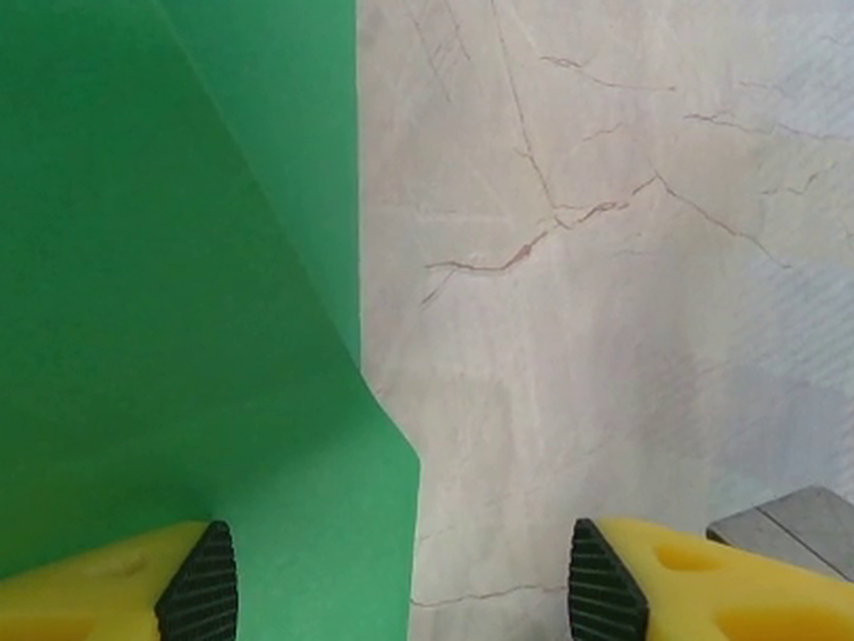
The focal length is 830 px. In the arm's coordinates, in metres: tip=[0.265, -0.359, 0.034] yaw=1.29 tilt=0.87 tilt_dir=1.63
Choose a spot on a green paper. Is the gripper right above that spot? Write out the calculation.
Green paper: pixel (93, 351)
Going straight down, the gripper lands at: (294, 509)
Gap right in the picture ≈ -0.025 m
Gap up in the picture ≈ 0.027 m
Picture right, in the arm's axes = (cos(yaw), sin(yaw)) = (cos(1.29), sin(1.29)) = (0.277, 0.961)
Picture up, in the arm's axes = (-sin(yaw), cos(yaw)) = (-0.961, 0.277)
Move = gap right × picture right + gap up × picture up = -0.025 × (0.277, 0.961) + 0.027 × (-0.961, 0.277) = (-0.033, -0.017) m
Goal = tip + move = (0.265, -0.359) + (-0.033, -0.017) = (0.232, -0.376) m
Distance to move = √((-0.033)² + (-0.017)²) = 0.037 m
Lined up (within 0.02 m)? 0.037 ≥ 0.02, so no
